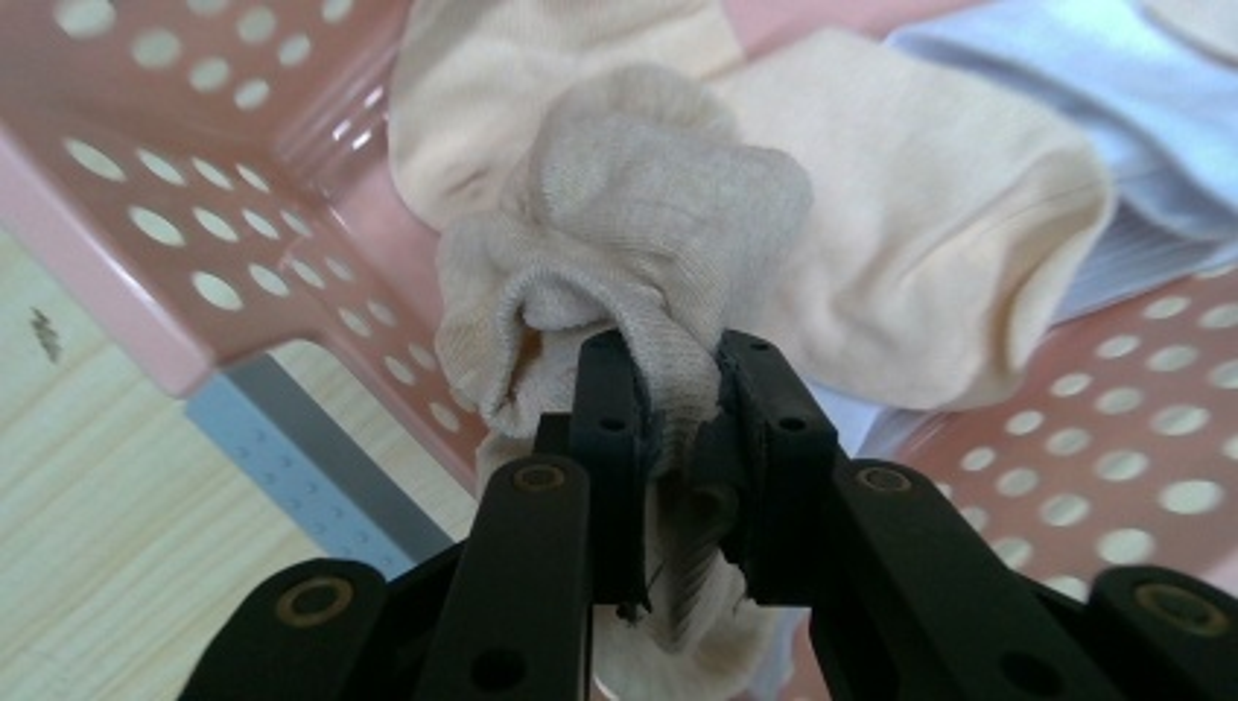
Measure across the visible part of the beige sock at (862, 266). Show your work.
True size ≈ 8.0 cm
Edges: (817, 377), (943, 72)
Apparent size = sqrt((943 - 817)^2 + (377 - 72)^2) = 330 px
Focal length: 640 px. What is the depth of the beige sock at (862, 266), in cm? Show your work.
Distance from the camera = focal length * true size / apparent size = 640 * 8.0 / 330 = 15.5 cm
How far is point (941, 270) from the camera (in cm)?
15.8
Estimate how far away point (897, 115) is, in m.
0.15
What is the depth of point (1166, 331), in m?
0.16
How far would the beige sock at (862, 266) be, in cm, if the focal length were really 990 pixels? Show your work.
Distance from the camera = focal length * true size / apparent size = 990 * 8.0 / 330 = 24.0 cm
